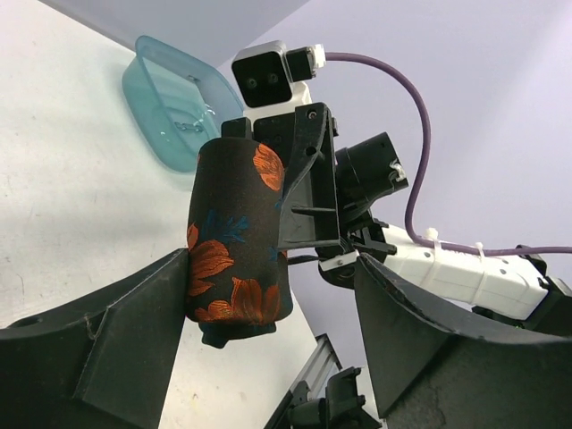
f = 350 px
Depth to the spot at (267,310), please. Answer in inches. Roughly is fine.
The camera is separated from the spot at (267,310) by 6 inches.
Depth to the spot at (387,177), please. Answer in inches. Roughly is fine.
The camera is separated from the spot at (387,177) by 12 inches.
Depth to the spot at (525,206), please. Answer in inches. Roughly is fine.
The camera is separated from the spot at (525,206) by 28 inches.
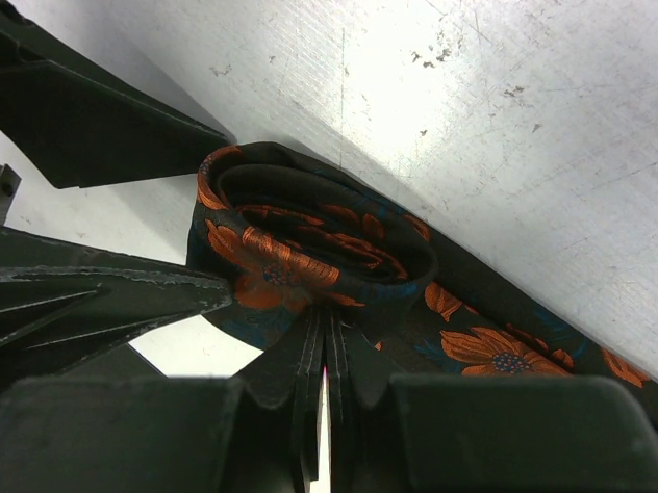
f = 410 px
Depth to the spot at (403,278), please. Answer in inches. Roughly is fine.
The camera is separated from the spot at (403,278) by 6 inches.
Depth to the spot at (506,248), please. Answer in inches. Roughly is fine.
The camera is separated from the spot at (506,248) by 6 inches.
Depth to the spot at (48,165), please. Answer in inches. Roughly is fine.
The camera is separated from the spot at (48,165) by 6 inches.
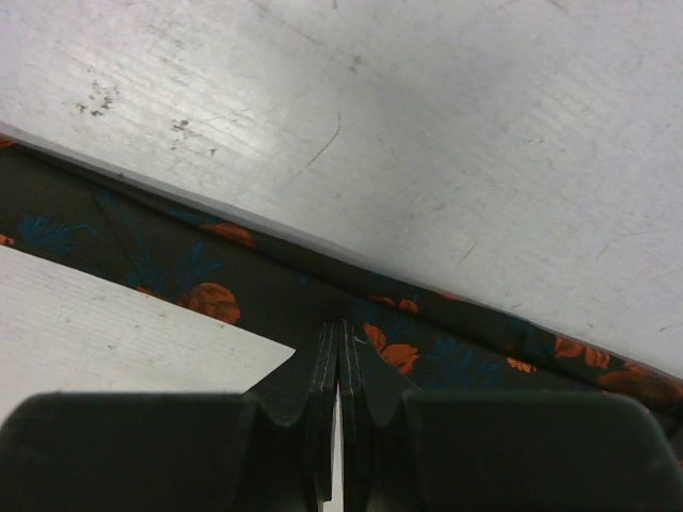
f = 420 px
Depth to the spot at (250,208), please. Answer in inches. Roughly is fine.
The camera is separated from the spot at (250,208) by 6 inches.
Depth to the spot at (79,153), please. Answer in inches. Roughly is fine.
The camera is separated from the spot at (79,153) by 5 inches.
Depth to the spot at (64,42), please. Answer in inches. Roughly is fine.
The camera is separated from the spot at (64,42) by 5 inches.
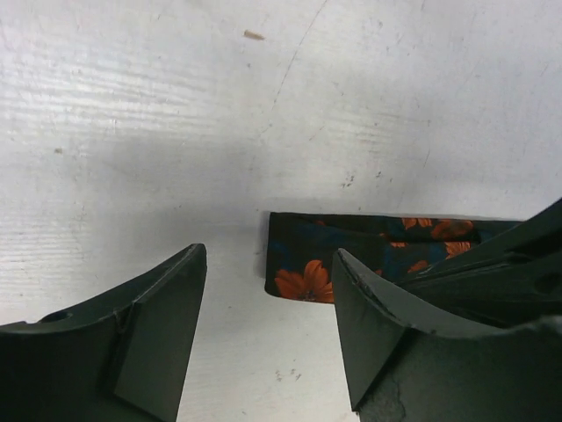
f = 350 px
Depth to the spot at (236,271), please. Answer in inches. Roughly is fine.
The camera is separated from the spot at (236,271) by 9 inches.
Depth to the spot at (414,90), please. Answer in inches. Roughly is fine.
The camera is separated from the spot at (414,90) by 10 inches.
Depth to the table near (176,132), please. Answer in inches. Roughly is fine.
The camera is separated from the table near (176,132) by 8 inches.
